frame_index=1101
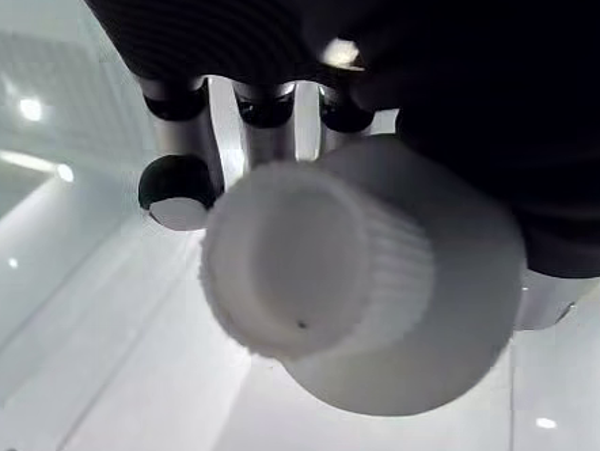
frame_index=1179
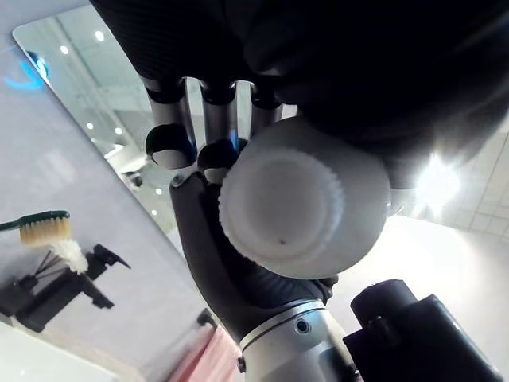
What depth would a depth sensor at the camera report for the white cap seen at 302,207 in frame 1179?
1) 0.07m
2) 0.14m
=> 1
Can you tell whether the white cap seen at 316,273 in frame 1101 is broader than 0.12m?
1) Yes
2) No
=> 2
